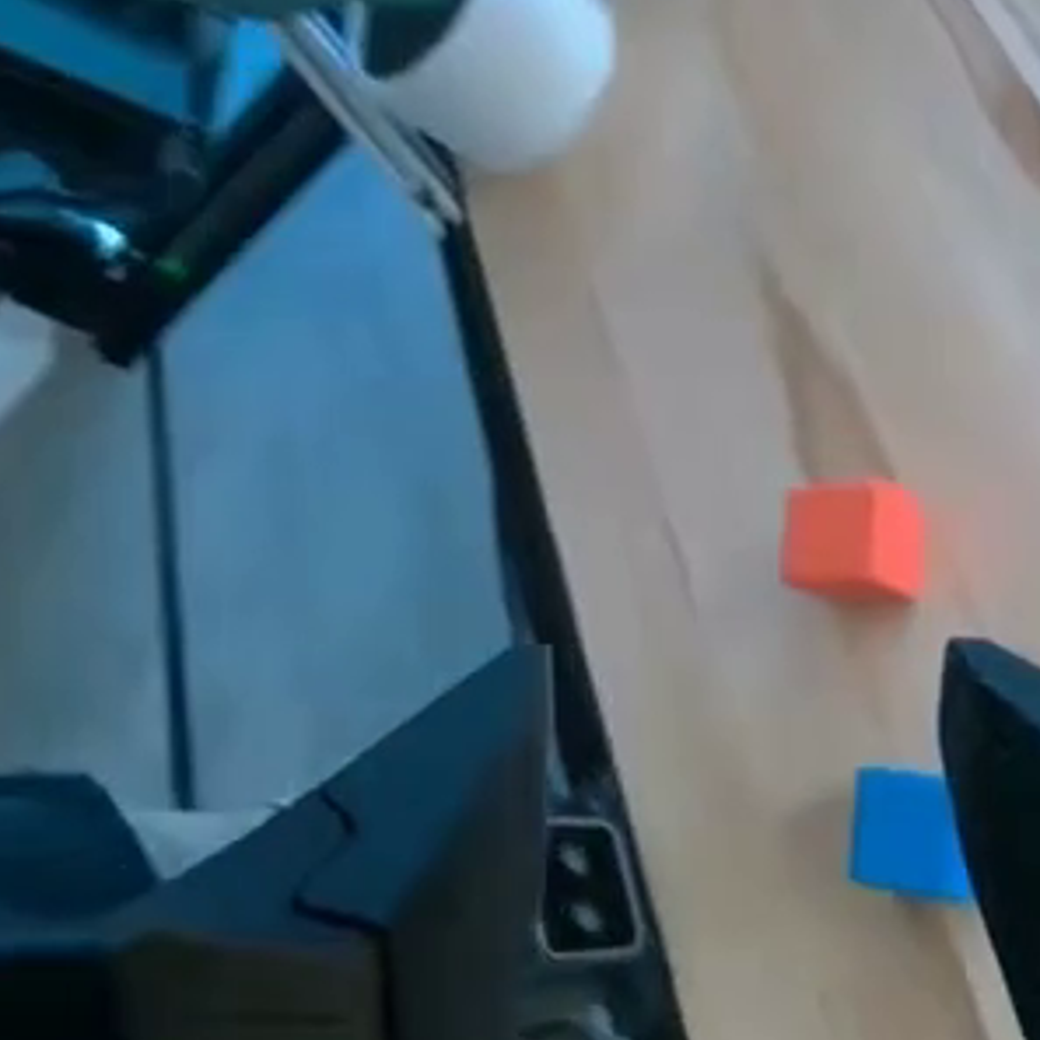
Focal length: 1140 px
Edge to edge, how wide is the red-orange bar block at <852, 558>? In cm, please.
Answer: Around 4.1 cm across.
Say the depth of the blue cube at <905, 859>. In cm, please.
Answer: The blue cube at <905, 859> sits about 29.2 cm away.
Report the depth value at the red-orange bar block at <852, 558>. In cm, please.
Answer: Close to 32.4 cm.
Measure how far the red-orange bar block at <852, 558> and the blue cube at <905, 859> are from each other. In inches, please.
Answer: It's about 3.3 in.
